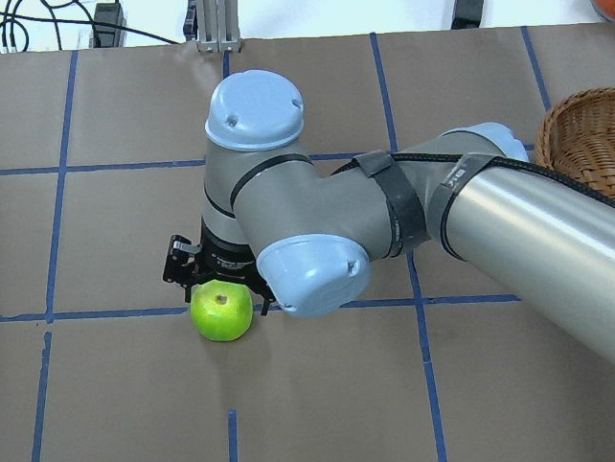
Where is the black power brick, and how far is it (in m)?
(104, 36), 1.168 m
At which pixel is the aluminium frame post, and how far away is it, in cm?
(217, 27), 102.6 cm
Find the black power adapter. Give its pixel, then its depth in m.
(468, 4), 1.157 m
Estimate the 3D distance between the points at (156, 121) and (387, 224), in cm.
60.8
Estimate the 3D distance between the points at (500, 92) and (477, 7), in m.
0.251
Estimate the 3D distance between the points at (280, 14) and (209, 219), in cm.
74.5
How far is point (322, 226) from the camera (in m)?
0.494
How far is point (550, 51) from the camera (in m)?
1.036
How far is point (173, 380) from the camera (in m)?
0.847
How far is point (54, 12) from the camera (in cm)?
120.8
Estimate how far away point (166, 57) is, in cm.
107.9
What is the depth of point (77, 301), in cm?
90.2
